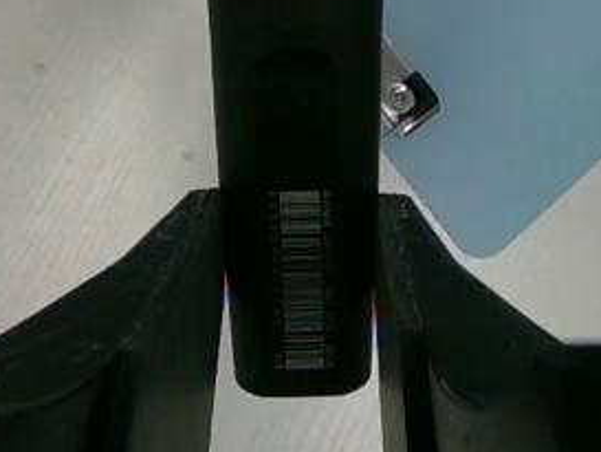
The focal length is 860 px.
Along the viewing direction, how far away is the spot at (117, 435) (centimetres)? Roughly 7.3 cm.
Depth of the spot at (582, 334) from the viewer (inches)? Its depth is about 13.6 in.
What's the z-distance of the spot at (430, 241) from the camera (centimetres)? About 11.7 cm.
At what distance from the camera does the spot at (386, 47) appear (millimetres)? I'd estimate 338 mm.
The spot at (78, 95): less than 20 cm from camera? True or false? false
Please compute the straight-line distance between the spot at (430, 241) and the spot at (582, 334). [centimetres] Close to 25.1 cm.
